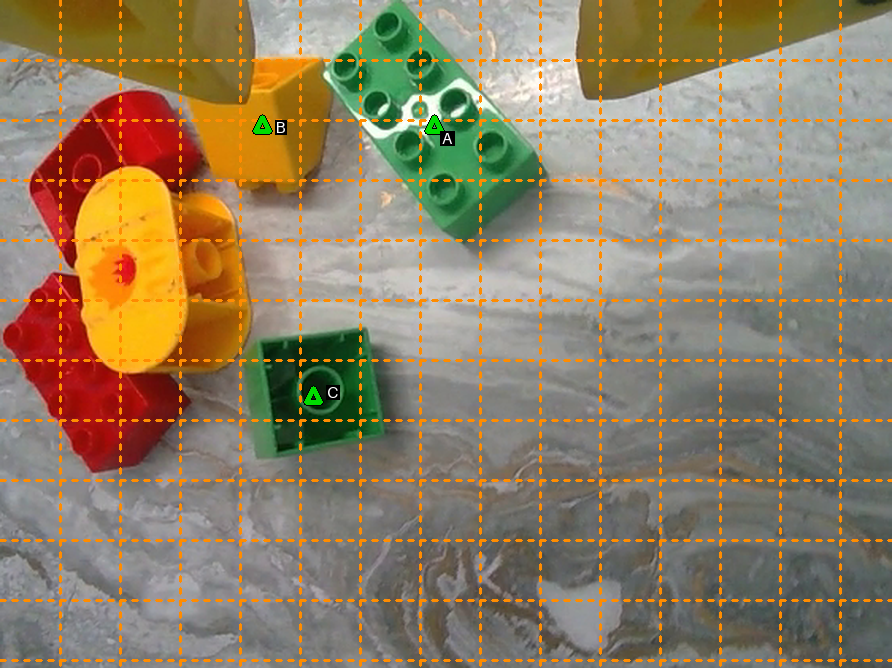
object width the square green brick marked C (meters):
0.036
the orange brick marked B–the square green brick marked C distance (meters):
0.080
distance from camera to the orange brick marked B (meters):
0.181
